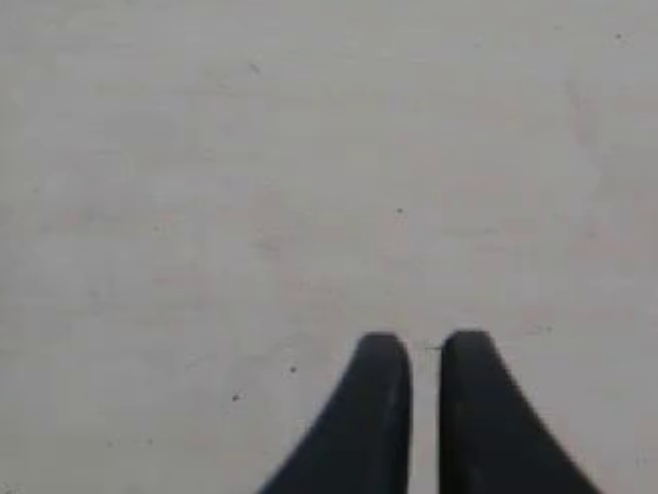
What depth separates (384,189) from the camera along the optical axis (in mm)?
409

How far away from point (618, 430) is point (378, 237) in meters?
0.118

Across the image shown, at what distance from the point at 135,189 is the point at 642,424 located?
21.3 centimetres

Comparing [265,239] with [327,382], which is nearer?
[327,382]

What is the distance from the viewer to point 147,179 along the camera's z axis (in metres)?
0.411

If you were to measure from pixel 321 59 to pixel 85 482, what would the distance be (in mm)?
245

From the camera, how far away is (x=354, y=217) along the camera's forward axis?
39.6 cm

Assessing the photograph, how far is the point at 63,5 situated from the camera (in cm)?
51.2

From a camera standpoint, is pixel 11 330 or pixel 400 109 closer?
pixel 11 330

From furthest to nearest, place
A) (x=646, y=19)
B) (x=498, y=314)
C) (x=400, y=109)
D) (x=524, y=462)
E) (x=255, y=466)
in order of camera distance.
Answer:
(x=646, y=19) → (x=400, y=109) → (x=498, y=314) → (x=255, y=466) → (x=524, y=462)

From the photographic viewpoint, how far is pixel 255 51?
48.6cm

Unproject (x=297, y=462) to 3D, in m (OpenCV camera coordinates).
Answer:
(-0.002, 0.018, 0.089)

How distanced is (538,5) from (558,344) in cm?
25.3

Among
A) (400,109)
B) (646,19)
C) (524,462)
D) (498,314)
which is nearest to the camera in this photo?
(524,462)

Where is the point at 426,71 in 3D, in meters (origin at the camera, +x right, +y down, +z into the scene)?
(0.047, -0.086, 0.476)

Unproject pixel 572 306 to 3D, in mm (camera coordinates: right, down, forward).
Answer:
(89, 22, 361)

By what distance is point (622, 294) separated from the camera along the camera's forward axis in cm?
36.7

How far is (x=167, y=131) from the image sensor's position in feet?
1.427

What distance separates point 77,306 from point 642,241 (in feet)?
0.702

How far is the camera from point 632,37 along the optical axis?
0.507 metres

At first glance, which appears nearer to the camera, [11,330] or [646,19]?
[11,330]

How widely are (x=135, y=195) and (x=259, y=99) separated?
83mm

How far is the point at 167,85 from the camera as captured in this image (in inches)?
18.16
